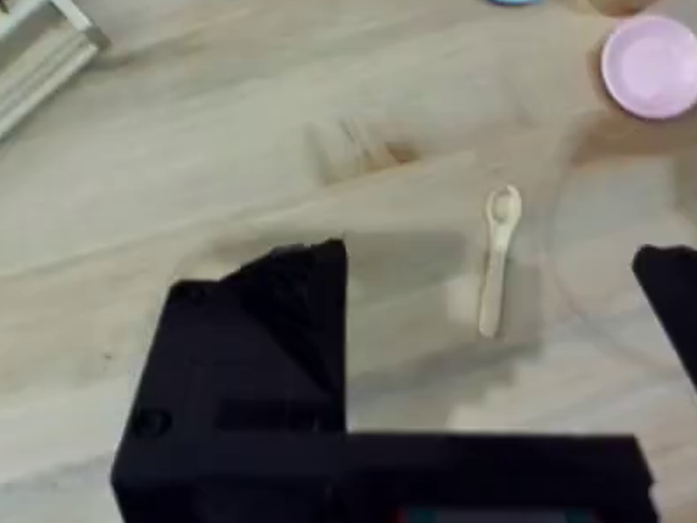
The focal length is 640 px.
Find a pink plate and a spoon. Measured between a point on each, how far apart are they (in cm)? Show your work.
Pink plate: at (655, 57), depth ≈ 47.9 cm
Spoon: at (502, 206), depth ≈ 46.8 cm
Offset across the image ≈ 16.2 cm
Depth offset = 47.9 - 46.8 = 1.1 cm
Total distance = √(offset across the image² + depth offset²) = √(16.2² + 1.1²) = 16.2 cm
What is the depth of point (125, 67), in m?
0.471
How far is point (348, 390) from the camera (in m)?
0.451
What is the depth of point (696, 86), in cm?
47.3
